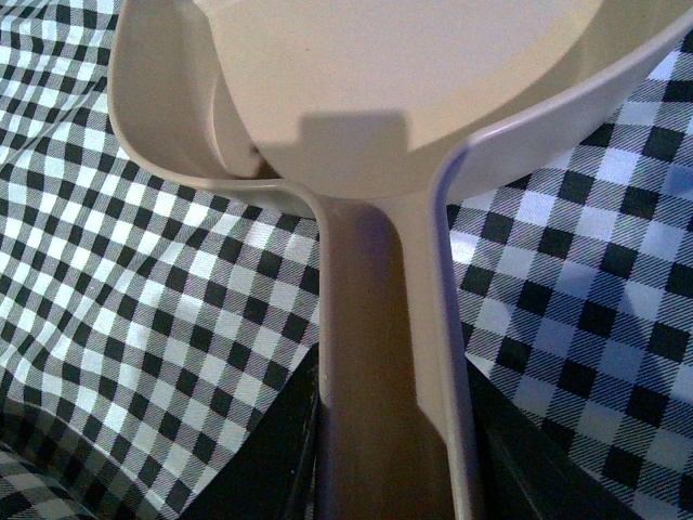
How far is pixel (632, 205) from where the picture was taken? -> Roughly 142 millimeters from the viewpoint.
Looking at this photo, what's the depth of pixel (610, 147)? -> Pixel (610, 147) sits about 146 millimeters away.
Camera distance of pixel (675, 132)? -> Around 141 millimeters.
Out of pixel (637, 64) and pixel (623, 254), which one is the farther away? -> pixel (623, 254)
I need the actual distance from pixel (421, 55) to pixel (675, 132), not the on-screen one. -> Estimated: 99 millimeters.
